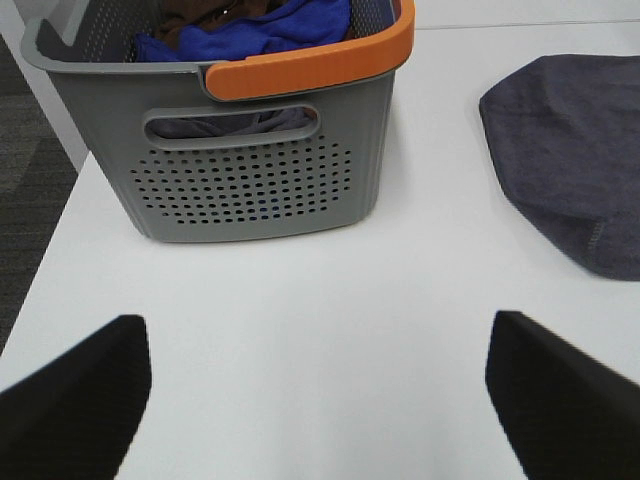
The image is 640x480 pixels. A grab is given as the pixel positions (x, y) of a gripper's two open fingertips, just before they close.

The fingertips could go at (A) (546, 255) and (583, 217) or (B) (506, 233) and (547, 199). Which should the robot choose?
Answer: A

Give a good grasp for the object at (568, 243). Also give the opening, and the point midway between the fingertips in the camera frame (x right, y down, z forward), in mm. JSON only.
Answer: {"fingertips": [[535, 248], [574, 203]], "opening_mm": 71, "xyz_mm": [211, 6, 442]}

